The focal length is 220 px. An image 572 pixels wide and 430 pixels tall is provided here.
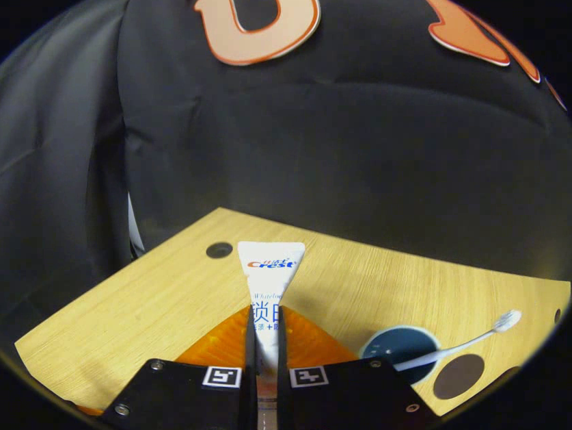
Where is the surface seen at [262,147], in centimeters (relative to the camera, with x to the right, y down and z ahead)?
(-3.7, -12.4, 33.9)

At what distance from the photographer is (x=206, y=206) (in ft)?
1.554

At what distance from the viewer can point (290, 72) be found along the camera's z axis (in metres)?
0.245

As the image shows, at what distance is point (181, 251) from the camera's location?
0.427m

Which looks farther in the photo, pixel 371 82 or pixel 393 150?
pixel 393 150

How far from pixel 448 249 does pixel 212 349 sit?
41.8 cm

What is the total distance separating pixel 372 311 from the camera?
316mm

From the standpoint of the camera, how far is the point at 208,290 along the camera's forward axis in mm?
351

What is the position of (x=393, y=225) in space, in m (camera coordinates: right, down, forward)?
(0.179, 0.020, 0.334)

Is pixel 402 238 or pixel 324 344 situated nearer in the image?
pixel 324 344

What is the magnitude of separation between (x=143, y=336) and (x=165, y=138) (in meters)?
0.443

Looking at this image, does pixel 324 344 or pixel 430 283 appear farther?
pixel 430 283

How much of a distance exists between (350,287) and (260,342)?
0.971 feet

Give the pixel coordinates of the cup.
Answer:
(401, 343)

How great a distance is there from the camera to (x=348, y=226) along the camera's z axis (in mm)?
371

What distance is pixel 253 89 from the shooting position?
0.282m

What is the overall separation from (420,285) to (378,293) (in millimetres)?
86

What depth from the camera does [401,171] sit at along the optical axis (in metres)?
0.281

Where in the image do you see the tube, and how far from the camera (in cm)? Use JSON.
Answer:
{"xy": [272, 270], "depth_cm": 15.3}
